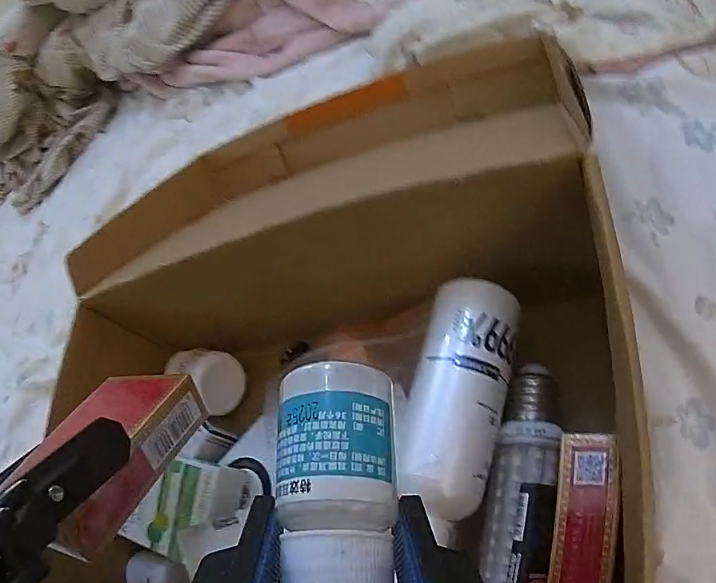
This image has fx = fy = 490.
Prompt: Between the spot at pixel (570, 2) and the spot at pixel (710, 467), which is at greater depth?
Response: The spot at pixel (570, 2)

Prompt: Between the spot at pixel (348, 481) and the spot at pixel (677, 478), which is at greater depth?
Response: The spot at pixel (677, 478)

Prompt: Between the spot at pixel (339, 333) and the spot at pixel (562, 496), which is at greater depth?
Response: The spot at pixel (339, 333)

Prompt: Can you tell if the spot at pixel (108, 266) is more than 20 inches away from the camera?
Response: No

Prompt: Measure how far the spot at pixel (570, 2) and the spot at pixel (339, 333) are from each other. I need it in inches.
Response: 12.5 inches

